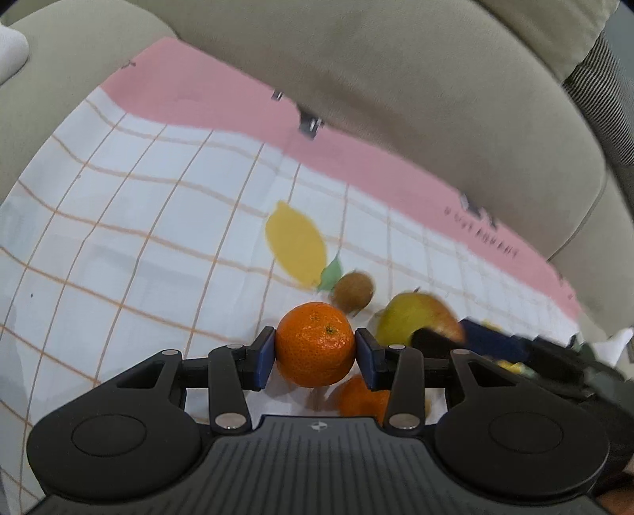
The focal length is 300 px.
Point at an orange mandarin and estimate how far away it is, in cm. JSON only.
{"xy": [315, 341], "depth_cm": 12.8}
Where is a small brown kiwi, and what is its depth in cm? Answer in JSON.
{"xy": [353, 295], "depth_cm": 19.4}
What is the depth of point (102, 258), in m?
0.153
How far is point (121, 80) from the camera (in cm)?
19.9
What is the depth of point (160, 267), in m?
0.165
